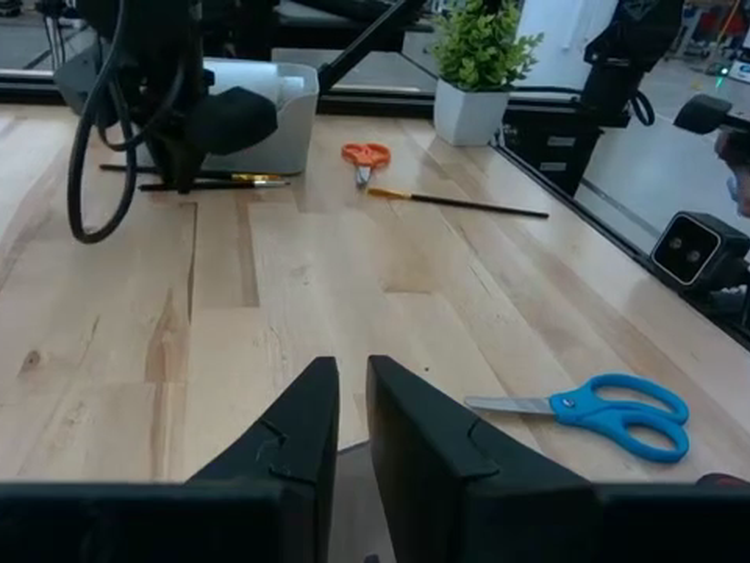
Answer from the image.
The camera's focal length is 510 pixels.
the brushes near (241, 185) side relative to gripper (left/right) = left
